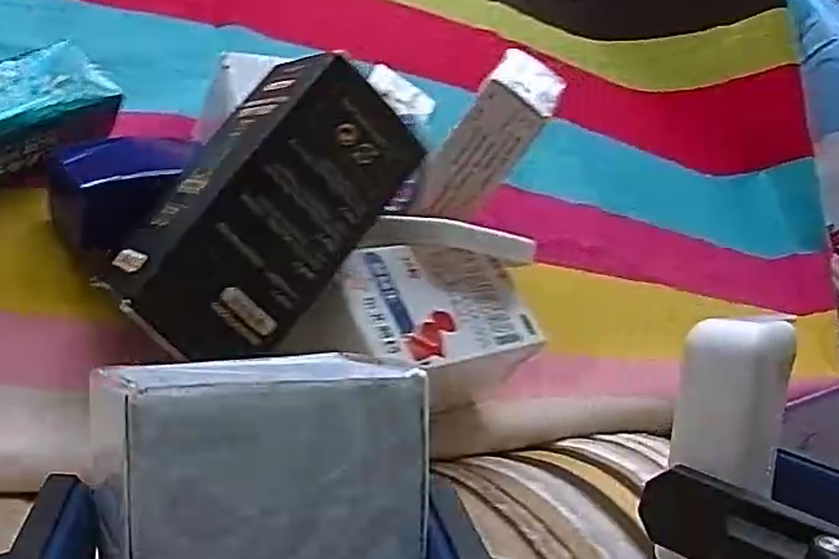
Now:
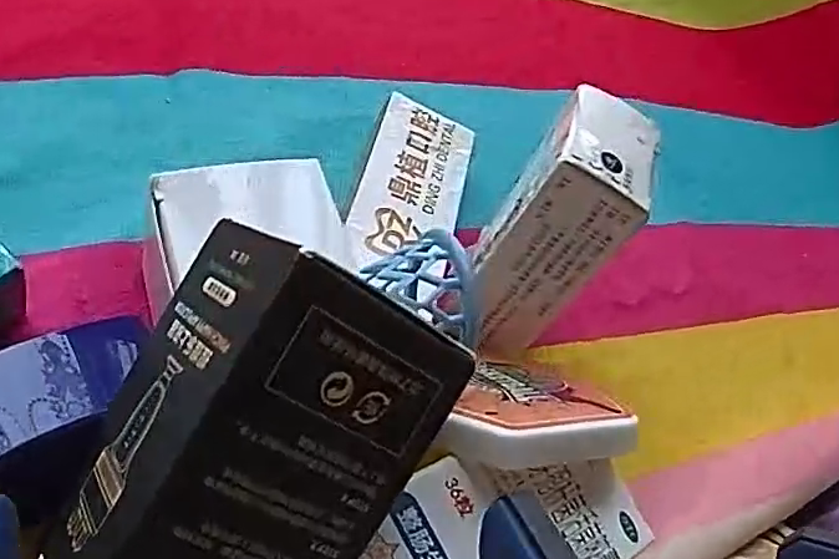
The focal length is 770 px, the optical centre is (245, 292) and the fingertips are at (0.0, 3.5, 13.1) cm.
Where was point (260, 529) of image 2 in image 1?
[291, 212]
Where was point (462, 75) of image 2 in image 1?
[435, 75]
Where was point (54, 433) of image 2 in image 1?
[142, 178]
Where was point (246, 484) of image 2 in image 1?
[287, 177]
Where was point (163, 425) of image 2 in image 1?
[235, 150]
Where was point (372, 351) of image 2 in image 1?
[369, 121]
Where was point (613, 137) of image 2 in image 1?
[536, 79]
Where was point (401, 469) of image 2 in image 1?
[378, 204]
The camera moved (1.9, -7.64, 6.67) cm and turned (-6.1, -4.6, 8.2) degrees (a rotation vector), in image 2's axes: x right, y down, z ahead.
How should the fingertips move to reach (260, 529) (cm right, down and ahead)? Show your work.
Match in image 1: (291, 212)
Lens distortion: small
Without the rotation = (291, 212) rotated by (6.1, 4.6, -8.2) degrees = (336, 117)
Shift in y = 117 - 529 = -412 px
Pixels from centre = 117 - 292 = -175 px
Depth = (focal length × move down - pixels from centre × move ahead) / shift = (770 × (-7.64) - (-175) × 6.67) / (-412) = (-5882.8 - (-1167.25)) / (-412) = -4715.55 / (-412) = 11.4 cm
Right of the camera = (x - centre x) × depth / focal length = (260 - 245) × 11.4 / 770 = 0.2 cm
Down from the camera = (y - centre y) × depth / focal length = (529 - 292) × 11.4 / 770 = 3.5 cm
Offset = (right, down, depth) - fingertips = (0.2, 3.5, 11.4) - (0.0, 3.5, 13.1) = (0.2, 0.0, -1.7) cm
If I closed now, would that point be between the fingertips? yes
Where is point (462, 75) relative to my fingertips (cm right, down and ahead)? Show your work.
Match in image 1: (435, 75)
Lens distortion: noticeable, but triangulation still works here
Without the rotation = (435, 75) rotated by (6.1, 4.6, -8.2) degrees = (469, -54)
Shift in y = -54 - 75 = -129 px
Pixels from centre = -54 - 292 = -346 px
Depth = (focal length × move down - pixels from centre × move ahead) / shift = (770 × (-7.64) - (-346) × 6.67) / (-129) = (-5882.8 - (-2307.82)) / (-129) = -3574.98 / (-129) = 27.7 cm
Right of the camera ≈ 8.3 cm
Down from the camera ≈ -8.3 cm
Offset = (right, down, depth) - fingertips = (8.3, -8.3, 27.7) - (0.0, 3.5, 13.1) = (8.3, -11.8, 14.6) cm
If I closed now, would that point be between the fingertips? no
